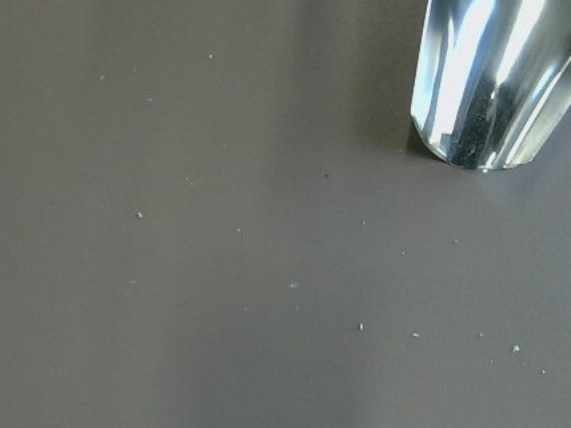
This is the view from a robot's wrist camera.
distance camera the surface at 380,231 0.332 metres from the camera.
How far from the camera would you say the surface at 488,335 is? About 0.318 metres.
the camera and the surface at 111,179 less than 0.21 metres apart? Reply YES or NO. NO
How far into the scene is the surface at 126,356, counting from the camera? About 0.349 metres.
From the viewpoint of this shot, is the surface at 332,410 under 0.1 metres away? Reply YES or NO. NO
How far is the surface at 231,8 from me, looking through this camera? Looks like 0.357 metres.
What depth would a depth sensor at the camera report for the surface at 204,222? Its depth is about 0.349 metres.
